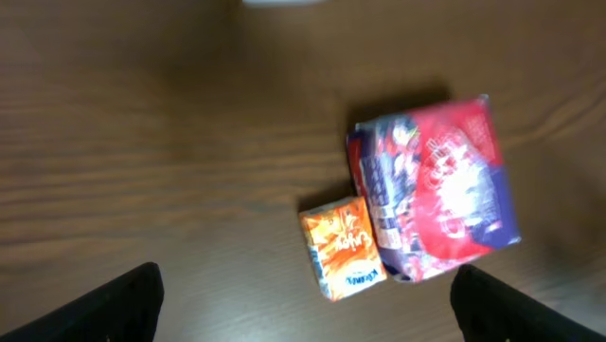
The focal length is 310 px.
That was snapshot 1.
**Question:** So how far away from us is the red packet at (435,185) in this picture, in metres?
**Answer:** 0.235

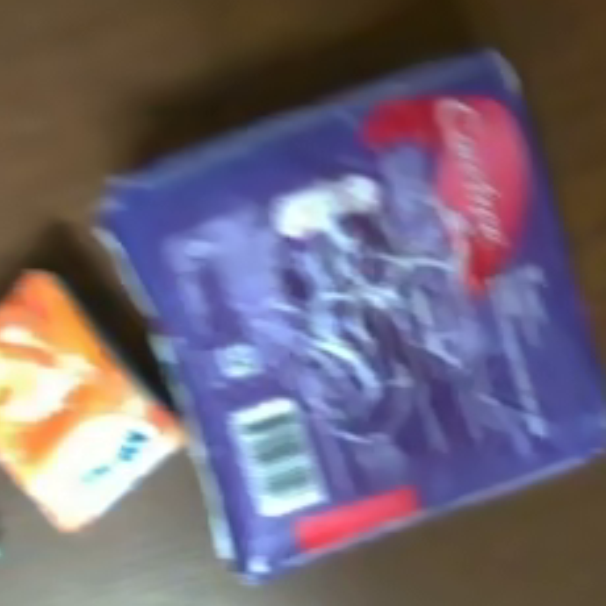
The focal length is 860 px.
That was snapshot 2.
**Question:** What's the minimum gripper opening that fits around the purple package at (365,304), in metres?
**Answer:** 0.121

